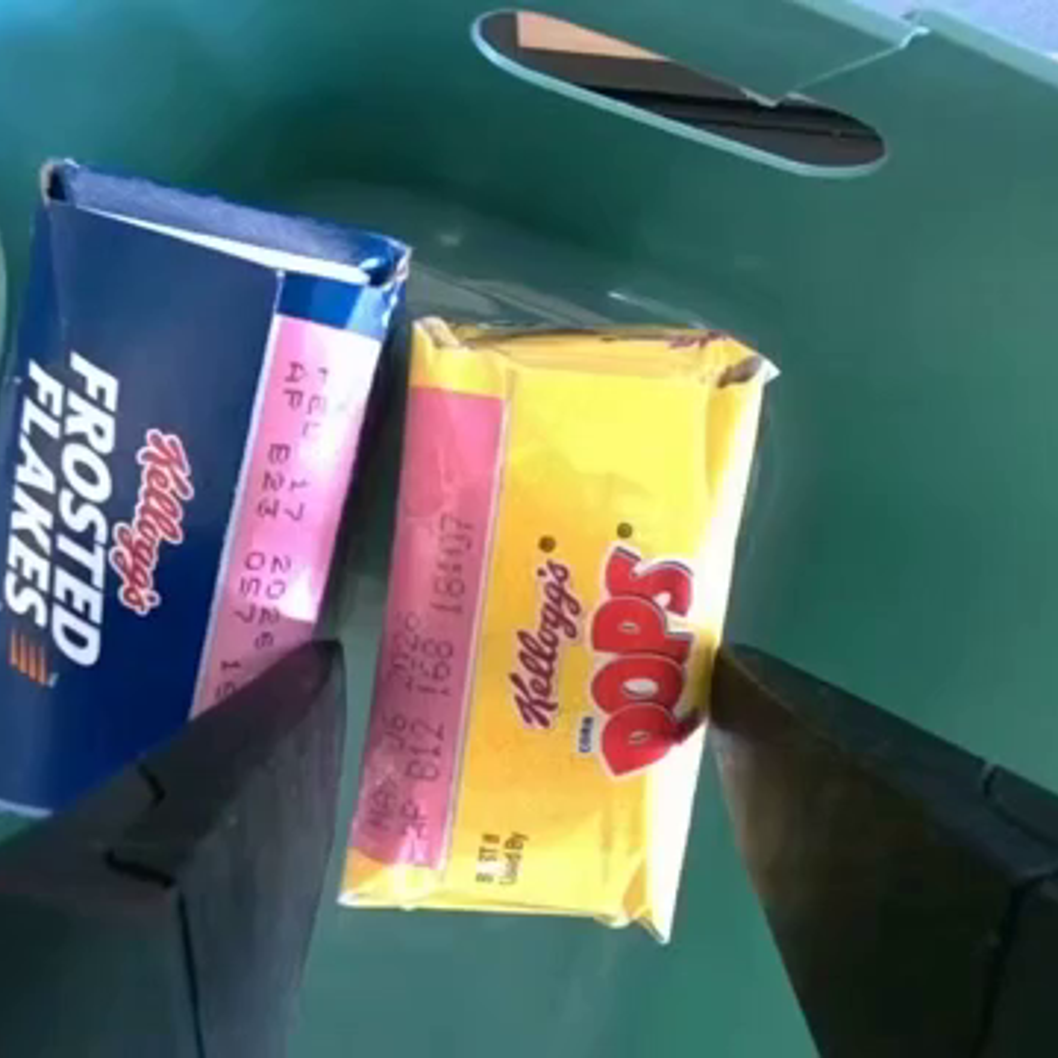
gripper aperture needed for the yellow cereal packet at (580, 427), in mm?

Probably around 37 mm.

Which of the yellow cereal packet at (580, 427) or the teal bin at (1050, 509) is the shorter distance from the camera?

The yellow cereal packet, it seems.

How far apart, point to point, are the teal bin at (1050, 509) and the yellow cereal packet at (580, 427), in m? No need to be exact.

Straight line: 0.10 m.

